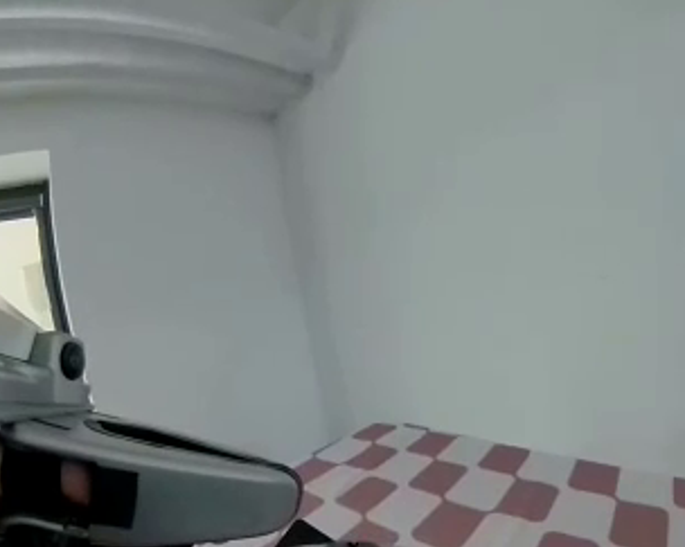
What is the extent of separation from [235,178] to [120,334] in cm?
86.3

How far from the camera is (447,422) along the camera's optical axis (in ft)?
3.821

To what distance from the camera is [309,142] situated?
5.296 ft

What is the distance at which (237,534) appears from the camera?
0.093 m

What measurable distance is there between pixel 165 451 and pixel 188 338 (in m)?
1.365

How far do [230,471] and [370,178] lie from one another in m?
1.346

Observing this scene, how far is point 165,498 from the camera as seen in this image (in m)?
0.085

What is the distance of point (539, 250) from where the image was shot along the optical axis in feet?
3.038

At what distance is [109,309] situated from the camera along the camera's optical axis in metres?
1.136

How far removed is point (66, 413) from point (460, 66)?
4.239 feet

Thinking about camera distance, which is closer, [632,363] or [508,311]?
[632,363]

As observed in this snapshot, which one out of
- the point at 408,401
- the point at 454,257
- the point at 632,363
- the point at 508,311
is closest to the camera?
the point at 632,363

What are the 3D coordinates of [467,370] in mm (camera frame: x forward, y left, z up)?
(1104, -437, -322)

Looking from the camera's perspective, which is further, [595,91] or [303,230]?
[303,230]

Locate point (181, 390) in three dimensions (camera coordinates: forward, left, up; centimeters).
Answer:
(125.5, 66.4, -44.8)

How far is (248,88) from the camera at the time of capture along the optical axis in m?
1.520

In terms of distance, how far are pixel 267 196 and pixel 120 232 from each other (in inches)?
28.20

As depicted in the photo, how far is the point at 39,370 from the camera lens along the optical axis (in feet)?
0.359

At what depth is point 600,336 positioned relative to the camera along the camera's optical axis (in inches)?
31.47

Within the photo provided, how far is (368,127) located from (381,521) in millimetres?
1337

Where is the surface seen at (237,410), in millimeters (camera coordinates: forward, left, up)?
(1403, 479, -597)

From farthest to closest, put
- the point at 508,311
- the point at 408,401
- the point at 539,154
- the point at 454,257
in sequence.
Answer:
the point at 408,401 > the point at 454,257 > the point at 508,311 > the point at 539,154

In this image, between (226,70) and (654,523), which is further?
(226,70)
